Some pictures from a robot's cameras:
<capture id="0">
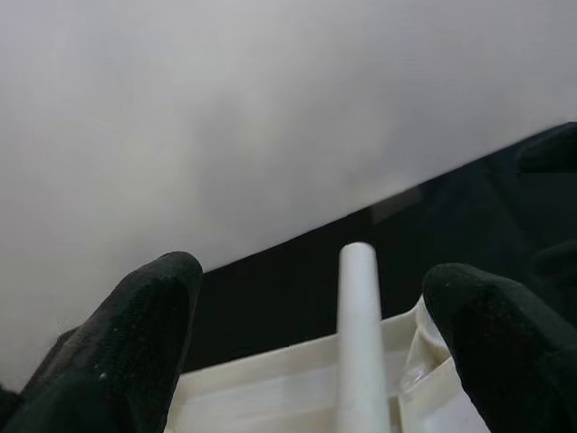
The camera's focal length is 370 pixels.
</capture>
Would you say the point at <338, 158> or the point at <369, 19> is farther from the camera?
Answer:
The point at <338, 158>.
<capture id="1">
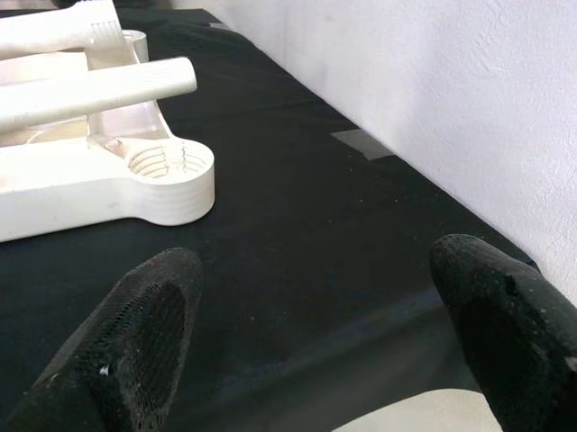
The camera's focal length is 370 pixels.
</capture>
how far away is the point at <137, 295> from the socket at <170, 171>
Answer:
About 19.2 centimeters.
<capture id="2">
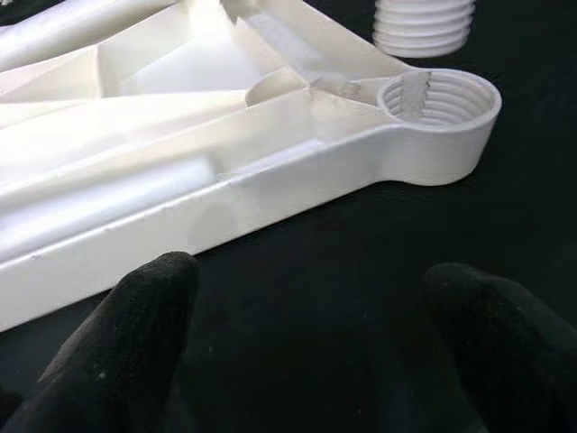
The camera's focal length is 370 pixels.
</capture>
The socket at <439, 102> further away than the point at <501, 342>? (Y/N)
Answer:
Y.
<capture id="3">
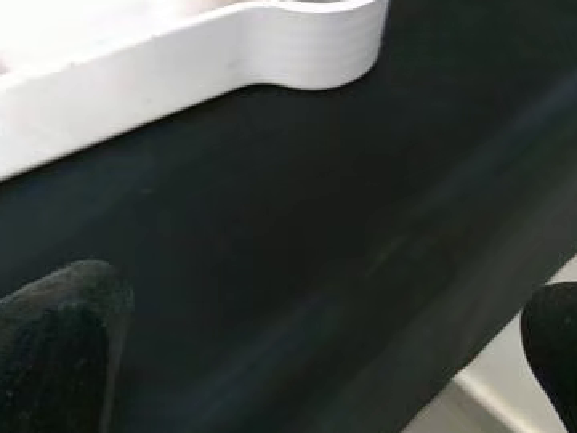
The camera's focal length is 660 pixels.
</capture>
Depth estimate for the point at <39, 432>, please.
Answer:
About 6.8 centimeters.
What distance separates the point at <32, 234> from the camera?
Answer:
About 20.0 centimeters.
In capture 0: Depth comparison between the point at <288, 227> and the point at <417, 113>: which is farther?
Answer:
The point at <288, 227>.
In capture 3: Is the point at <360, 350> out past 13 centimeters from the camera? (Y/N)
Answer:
Y.
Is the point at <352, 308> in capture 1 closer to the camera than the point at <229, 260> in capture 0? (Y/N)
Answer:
Y.
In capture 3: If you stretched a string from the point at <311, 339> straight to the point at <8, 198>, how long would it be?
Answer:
About 10.8 centimeters.
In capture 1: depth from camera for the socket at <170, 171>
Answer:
About 24.9 centimeters.
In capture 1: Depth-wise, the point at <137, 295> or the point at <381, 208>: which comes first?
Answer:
The point at <137, 295>.
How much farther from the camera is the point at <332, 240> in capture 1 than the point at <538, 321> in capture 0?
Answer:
19.9 centimeters.
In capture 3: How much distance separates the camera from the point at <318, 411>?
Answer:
About 19.8 centimeters.
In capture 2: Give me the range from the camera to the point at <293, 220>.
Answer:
About 16.6 centimeters.
